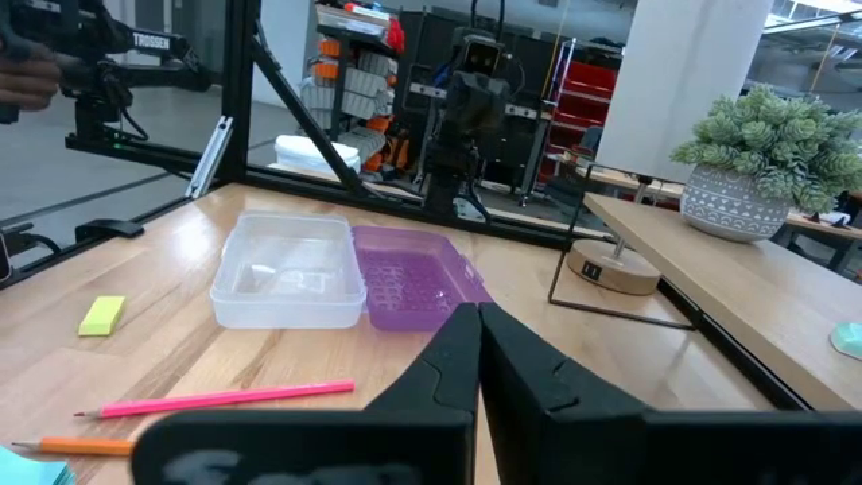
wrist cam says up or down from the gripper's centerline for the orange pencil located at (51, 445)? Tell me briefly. Looks like down.
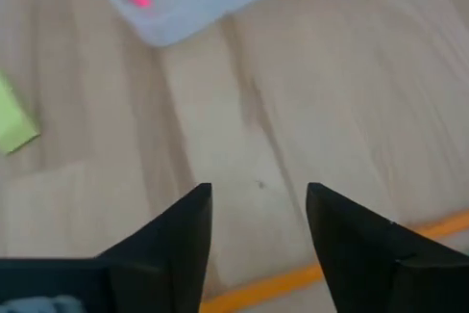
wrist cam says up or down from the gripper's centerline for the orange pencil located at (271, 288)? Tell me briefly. Looks like down.
